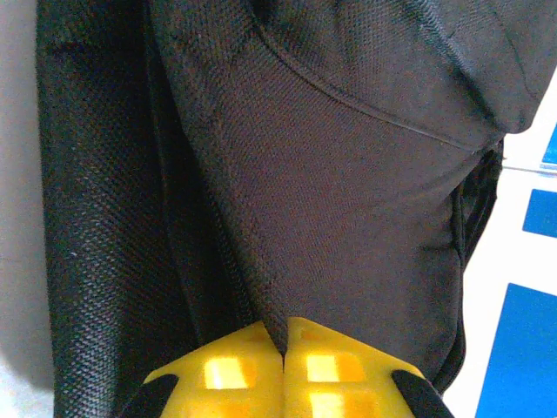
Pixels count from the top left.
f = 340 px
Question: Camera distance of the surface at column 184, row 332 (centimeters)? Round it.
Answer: Approximately 9 centimeters

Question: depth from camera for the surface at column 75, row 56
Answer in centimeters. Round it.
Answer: Approximately 7 centimeters

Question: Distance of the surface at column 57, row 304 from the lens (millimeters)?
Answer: Approximately 77 millimeters

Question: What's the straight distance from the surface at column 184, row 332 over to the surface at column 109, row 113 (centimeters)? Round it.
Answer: Approximately 6 centimeters

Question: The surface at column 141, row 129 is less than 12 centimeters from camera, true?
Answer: Yes

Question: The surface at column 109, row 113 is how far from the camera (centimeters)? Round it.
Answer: Approximately 8 centimeters

